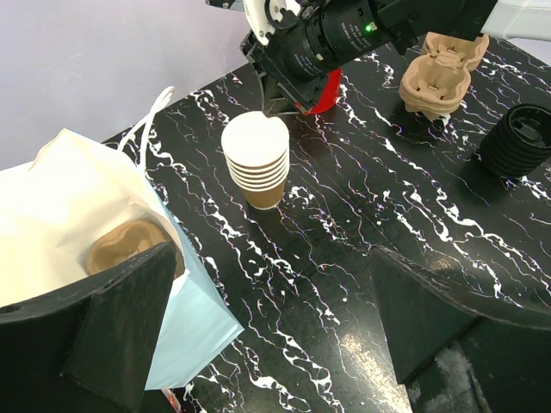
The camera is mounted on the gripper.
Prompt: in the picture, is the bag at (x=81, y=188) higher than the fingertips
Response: Yes.

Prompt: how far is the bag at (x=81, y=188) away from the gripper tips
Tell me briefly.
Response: The fingertips are 307 mm from the bag.

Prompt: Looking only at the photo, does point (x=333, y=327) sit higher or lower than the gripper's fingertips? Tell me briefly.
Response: In the photo, point (x=333, y=327) appears lower than the gripper's fingertips.

